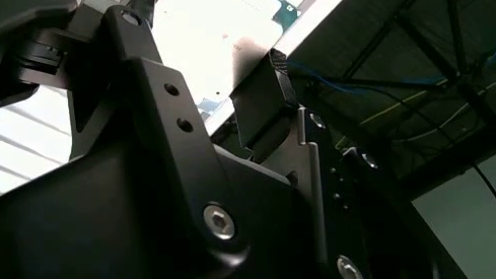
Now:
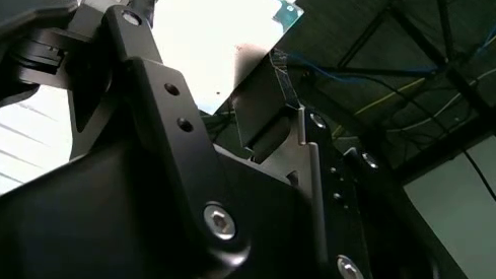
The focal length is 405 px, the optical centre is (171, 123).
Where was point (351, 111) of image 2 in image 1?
[356, 121]
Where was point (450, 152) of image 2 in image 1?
[460, 167]
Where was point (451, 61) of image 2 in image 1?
[463, 75]
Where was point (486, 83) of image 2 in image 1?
[493, 92]
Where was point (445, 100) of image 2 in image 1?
[453, 111]
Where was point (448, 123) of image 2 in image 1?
[455, 133]
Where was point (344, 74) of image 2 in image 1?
[349, 85]
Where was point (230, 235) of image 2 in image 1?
on the gripper
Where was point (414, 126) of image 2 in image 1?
[420, 136]
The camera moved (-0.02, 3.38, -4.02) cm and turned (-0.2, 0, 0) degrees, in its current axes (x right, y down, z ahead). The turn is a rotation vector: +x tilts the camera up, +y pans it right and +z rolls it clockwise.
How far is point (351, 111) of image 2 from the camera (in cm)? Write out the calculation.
Match in image 1: (356, 121)
Lens distortion: small
With the camera's turn undone = (356, 121) rotated by (0.2, 0, 0) degrees = (356, 120)
Disparity in y = 120 − 111 = 9 px, too small to triangulate
Depth ≈ 145.7 cm
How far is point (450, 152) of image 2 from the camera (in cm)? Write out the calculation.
Match in image 1: (460, 167)
Lens distortion: too large to triangulate
Depth ≈ 121.2 cm
